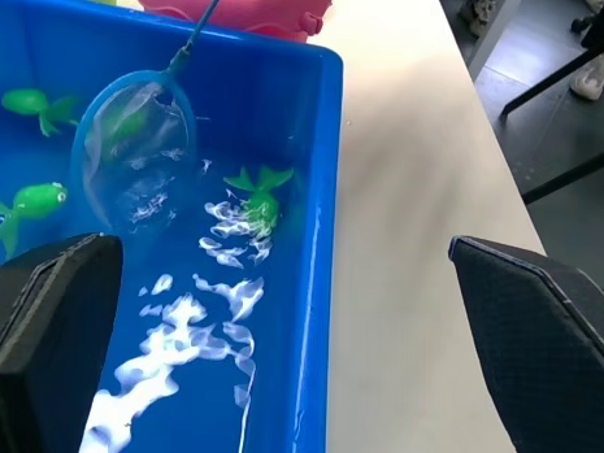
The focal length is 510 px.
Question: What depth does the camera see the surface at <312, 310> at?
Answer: 16.3 cm.

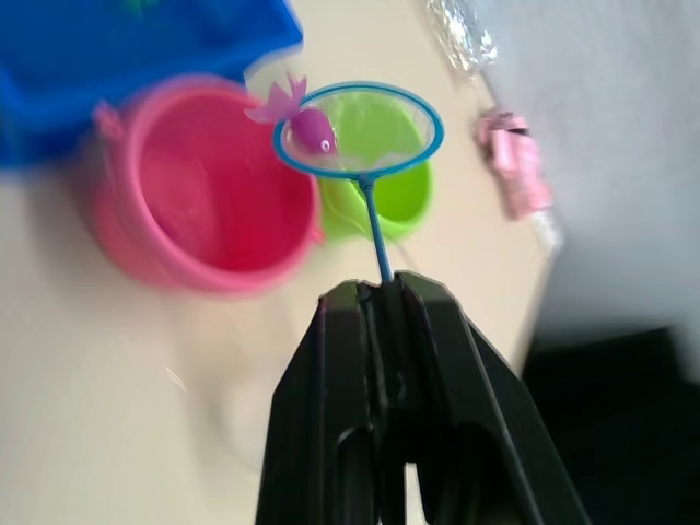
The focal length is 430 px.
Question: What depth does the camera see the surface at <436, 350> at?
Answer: 6.3 cm.

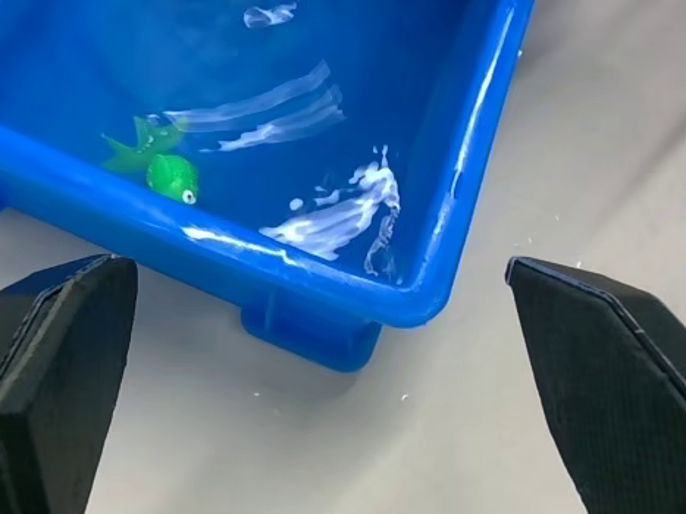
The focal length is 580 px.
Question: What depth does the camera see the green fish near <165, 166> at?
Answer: 19.8 cm.

